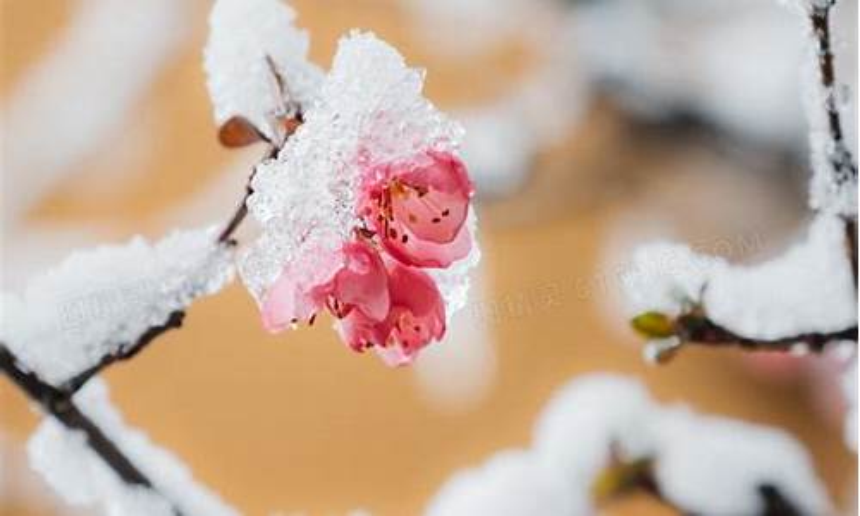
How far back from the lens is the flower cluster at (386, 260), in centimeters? 39.9cm
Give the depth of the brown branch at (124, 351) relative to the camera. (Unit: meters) 0.411m
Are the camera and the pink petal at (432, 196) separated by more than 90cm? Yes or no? No
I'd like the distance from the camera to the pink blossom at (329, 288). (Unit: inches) 15.3in
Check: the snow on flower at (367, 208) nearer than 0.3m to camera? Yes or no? No
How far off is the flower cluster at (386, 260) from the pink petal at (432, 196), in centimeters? 1.8cm
